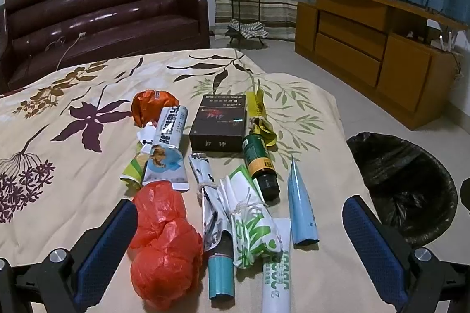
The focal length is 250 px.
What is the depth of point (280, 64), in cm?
201.4
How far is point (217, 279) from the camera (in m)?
0.144
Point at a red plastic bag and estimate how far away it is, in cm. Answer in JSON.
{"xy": [163, 246], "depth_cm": 14.0}
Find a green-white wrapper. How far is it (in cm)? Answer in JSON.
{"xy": [253, 226], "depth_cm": 16.6}
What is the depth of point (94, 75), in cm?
49.2
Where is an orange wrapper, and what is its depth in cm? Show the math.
Position in the image: (148, 103)
Opposite edges: (133, 119), (167, 91)
Size in pixels = sqrt((167 - 133)^2 + (119 - 91)^2) = 44 px
True size: about 5.5 cm
Distance = focal length * true size / size in pixels = 250 * 5.5 / 44 = 31.2 cm
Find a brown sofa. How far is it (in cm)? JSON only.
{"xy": [99, 15], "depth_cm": 186.6}
